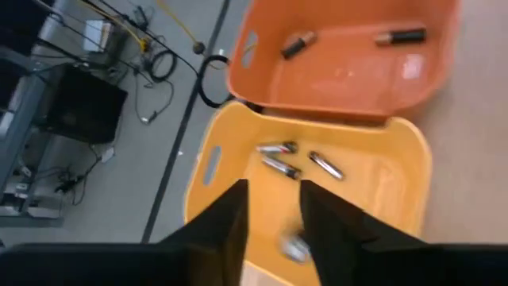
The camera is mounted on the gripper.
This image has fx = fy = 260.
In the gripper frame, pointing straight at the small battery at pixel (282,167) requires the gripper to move down.
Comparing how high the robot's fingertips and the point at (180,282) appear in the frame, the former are higher.
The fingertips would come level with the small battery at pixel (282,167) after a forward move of 6.6 inches.
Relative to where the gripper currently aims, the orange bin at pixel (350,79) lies 3.8 inches to the right and 1.1 inches up.
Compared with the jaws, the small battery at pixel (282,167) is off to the right.
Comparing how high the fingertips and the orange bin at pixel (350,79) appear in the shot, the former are lower.
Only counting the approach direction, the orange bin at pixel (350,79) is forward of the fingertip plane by 7.9 inches.
